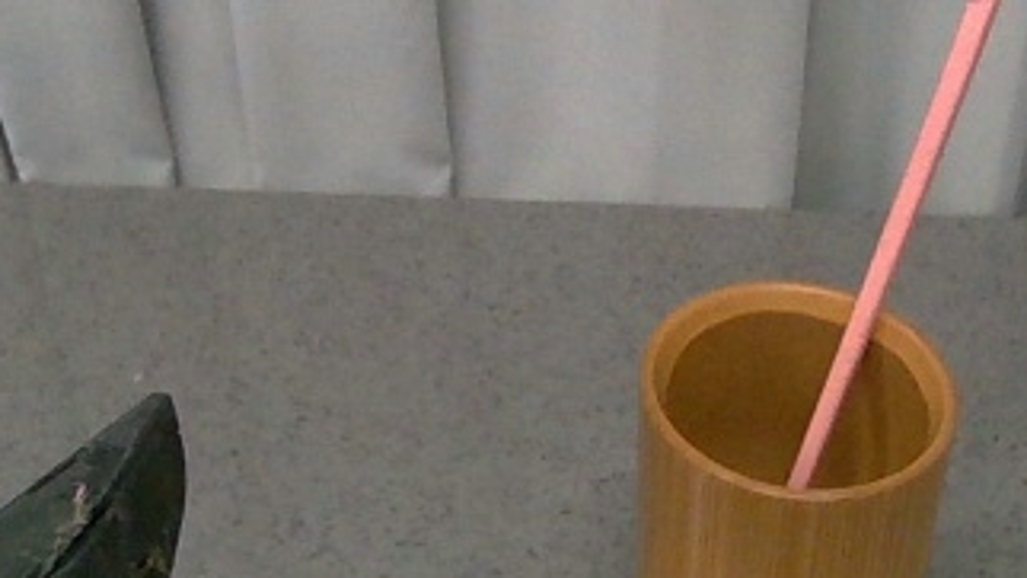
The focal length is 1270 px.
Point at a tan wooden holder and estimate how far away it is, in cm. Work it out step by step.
Location: (795, 541)
Edges: (642, 543), (929, 549)
Span in the image = sqrt((929 - 642)^2 + (549 - 543)^2) = 287 px
True span ≈ 7.4 cm
Depth = focal length * true span / span in the image = 1270 * 7.4 / 287 = 32.7 cm
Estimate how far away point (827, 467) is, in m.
0.37
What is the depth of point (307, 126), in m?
0.62
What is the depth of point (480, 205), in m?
0.63
